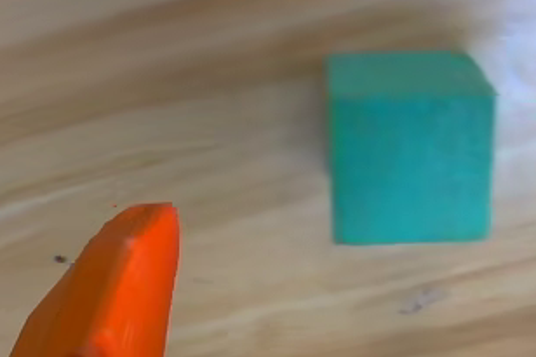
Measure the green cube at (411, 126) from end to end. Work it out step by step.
Actual size ≈ 5.3 cm
Opposite edges: (410, 53), (415, 241)
Size in the image = √((415 - 410)² + (241 - 53)²) = 188 px
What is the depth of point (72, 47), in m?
0.197
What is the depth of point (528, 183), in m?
0.215
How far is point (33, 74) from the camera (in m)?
0.200
